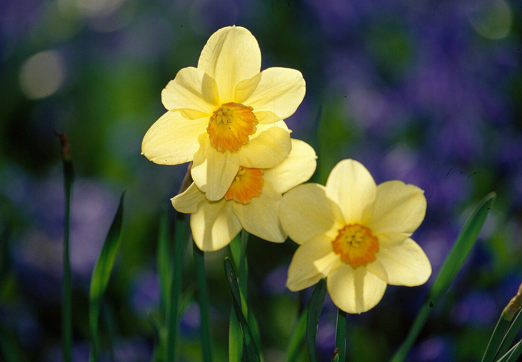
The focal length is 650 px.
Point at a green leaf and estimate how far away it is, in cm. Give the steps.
Position in the image: (163, 257)
Edges: (163, 206), (164, 319)
Size in pixels = √((164 − 163)² + (319 − 206)²) = 113 px
Physical size ≈ 6.6 cm
Depth = focal length × physical size / size in pixels = 650 × 6.6 / 113 = 38.0 cm
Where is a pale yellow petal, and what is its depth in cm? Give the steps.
Position in the image: (230, 59)
Edges: (219, 101), (239, 26)
Size in pixels = √((239 − 219)² + (101 − 26)²) = 78 px
Physical size ≈ 3.3 cm
Depth = focal length × physical size / size in pixels = 650 × 3.3 / 78 = 27.5 cm
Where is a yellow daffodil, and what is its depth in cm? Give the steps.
Position in the image: (224, 113)
Edges: (177, 163), (260, 52)
Size in pixels = √((260 − 177)² + (163 − 52)²) = 139 px
Physical size ≈ 5.9 cm
Depth = focal length × physical size / size in pixels = 650 × 5.9 / 139 = 27.6 cm
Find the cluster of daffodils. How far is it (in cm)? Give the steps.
Position in the image: (273, 176)
Edges: (172, 80), (417, 285)
Size in pixels = √((417 − 172)² + (285 − 80)²) = 319 px
Physical size ≈ 13.9 cm
Depth = focal length × physical size / size in pixels = 650 × 13.9 / 319 = 28.3 cm
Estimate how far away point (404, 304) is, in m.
0.47
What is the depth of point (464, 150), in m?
0.51
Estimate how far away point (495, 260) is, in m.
0.47
